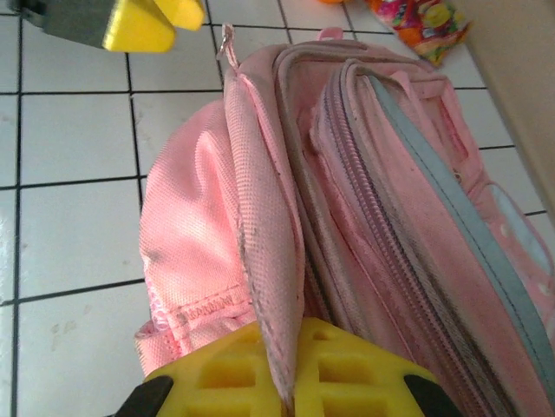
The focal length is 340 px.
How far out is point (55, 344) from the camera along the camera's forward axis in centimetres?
26.5

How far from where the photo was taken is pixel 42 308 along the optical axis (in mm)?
271

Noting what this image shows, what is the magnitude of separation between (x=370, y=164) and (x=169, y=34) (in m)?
0.157

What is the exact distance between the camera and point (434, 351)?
10.9cm

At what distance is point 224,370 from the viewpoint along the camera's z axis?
7.0 cm

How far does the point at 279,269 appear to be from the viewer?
74 millimetres

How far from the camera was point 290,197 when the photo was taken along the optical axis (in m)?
0.085

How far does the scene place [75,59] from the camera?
35.5cm

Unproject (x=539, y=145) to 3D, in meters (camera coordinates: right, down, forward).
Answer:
(0.370, -0.094, 0.478)

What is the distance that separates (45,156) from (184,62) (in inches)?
7.02

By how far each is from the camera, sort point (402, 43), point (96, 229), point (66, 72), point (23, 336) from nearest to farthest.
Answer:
point (23, 336), point (96, 229), point (66, 72), point (402, 43)

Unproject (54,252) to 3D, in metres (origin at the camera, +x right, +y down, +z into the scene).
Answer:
(-0.189, 0.034, 0.287)

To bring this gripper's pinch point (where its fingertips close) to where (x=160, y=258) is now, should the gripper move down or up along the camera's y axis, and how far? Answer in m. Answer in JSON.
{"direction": "up", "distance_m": 0.020}

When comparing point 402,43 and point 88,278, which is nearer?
point 88,278

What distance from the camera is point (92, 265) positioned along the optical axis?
291 millimetres

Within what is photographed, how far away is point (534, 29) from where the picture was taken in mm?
471

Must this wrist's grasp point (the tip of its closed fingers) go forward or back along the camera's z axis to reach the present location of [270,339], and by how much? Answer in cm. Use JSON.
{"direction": "back", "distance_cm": 2.6}

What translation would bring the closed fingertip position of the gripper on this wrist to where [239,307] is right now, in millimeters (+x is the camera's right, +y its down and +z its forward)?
(-13, -6, 7)

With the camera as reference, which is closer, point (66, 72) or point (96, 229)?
point (96, 229)

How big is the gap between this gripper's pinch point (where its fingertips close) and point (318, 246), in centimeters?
2.8

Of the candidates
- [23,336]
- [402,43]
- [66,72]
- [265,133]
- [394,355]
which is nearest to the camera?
[394,355]

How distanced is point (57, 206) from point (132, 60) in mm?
180

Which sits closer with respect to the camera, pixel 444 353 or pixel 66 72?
pixel 444 353

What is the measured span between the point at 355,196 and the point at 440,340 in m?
0.054

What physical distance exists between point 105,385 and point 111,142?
0.708 ft

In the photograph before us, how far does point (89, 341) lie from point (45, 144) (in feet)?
0.608

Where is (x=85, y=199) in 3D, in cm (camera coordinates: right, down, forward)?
(-17.4, -1.2, 30.9)
